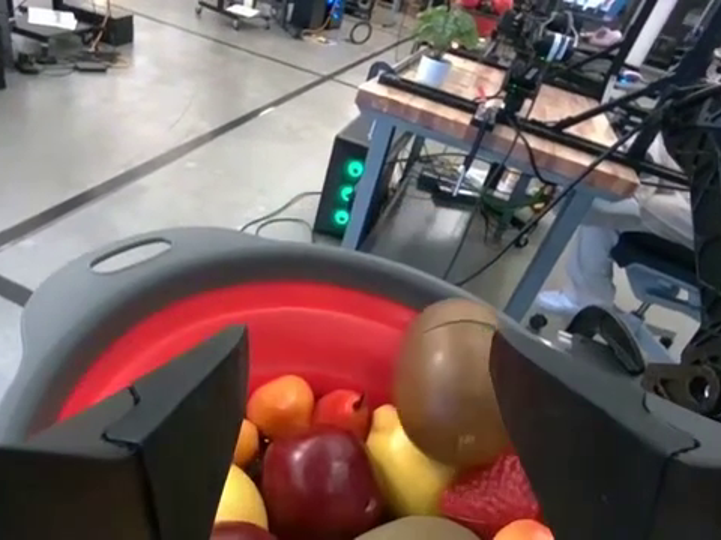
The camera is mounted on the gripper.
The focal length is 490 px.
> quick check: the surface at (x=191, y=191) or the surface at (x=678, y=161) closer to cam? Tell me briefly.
The closer one is the surface at (x=678, y=161).
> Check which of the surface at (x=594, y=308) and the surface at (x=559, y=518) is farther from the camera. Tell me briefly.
The surface at (x=594, y=308) is deeper.
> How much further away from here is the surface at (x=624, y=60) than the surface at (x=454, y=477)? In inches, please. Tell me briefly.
The gap is 76.7 inches.
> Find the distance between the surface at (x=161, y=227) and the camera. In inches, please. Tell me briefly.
Approximately 79.2 inches.
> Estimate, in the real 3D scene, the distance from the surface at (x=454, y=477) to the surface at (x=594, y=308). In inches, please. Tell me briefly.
Straight line: 19.3 inches.
